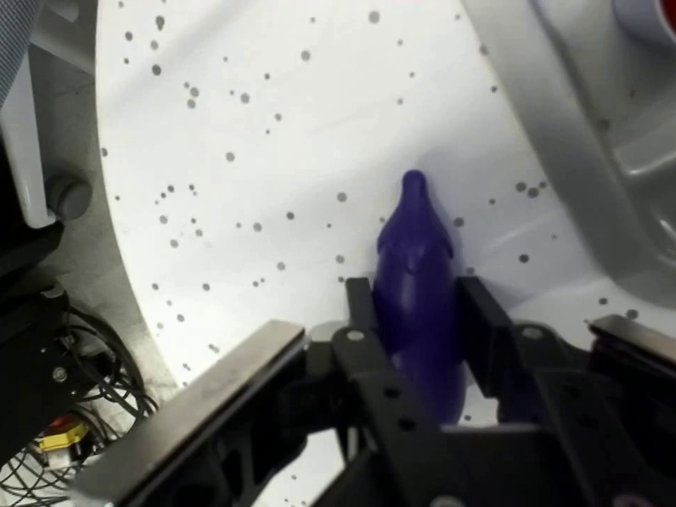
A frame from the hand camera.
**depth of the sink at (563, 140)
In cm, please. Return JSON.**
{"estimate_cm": 14.3}

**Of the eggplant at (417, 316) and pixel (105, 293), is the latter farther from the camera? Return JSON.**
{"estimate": true}

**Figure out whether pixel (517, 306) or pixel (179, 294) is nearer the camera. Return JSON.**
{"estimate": "pixel (517, 306)"}

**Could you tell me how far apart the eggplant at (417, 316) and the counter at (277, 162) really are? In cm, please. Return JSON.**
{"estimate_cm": 7.1}

